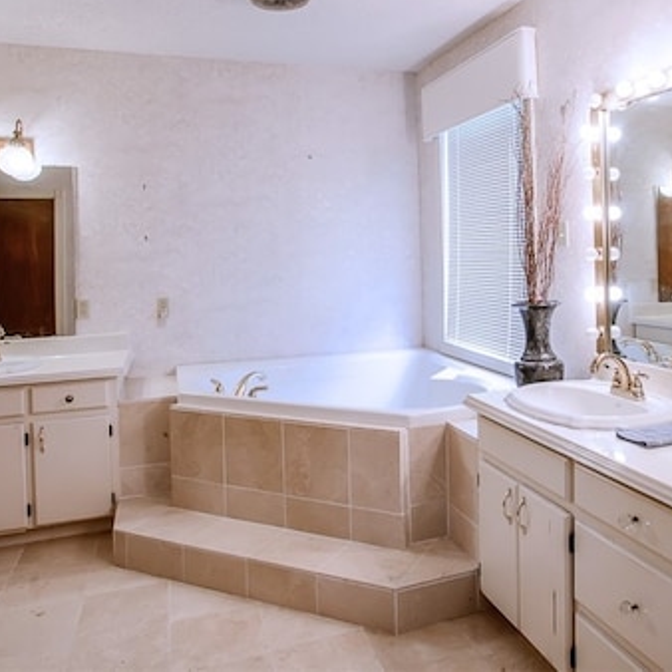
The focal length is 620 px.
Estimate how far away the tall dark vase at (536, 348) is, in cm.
247.7
